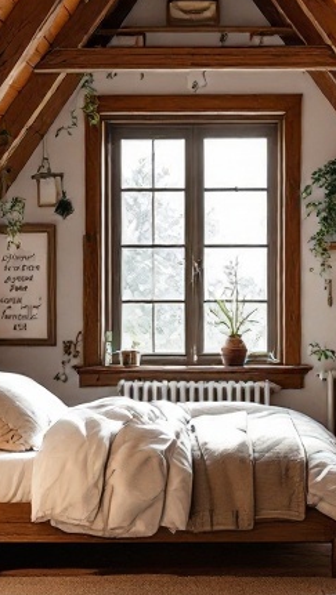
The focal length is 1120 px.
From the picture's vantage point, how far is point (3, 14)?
16.4 feet

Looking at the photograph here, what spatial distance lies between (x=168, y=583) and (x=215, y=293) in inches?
100

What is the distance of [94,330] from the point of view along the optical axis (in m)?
7.06

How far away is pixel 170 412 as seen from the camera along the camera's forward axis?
5.90 m

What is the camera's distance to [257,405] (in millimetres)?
6440

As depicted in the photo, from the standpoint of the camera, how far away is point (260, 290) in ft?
23.7

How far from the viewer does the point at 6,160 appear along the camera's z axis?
22.0ft

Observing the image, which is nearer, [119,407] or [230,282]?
[119,407]

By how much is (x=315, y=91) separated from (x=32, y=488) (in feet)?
10.7

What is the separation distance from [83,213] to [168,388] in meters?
1.23

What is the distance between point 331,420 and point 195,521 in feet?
6.78

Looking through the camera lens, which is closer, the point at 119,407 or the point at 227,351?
the point at 119,407

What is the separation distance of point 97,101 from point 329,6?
212cm

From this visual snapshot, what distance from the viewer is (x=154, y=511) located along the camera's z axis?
5.00 m

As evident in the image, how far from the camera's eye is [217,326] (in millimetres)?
7191

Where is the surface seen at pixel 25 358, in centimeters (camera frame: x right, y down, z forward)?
(-90, 39, 709)

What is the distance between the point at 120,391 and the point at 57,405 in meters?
0.90

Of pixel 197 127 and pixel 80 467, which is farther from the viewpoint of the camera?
pixel 197 127

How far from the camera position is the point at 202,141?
285 inches

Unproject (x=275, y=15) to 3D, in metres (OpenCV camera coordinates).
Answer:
(0.66, -1.73, 6.88)

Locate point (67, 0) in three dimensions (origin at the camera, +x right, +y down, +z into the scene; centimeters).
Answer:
(-53, -157, 590)
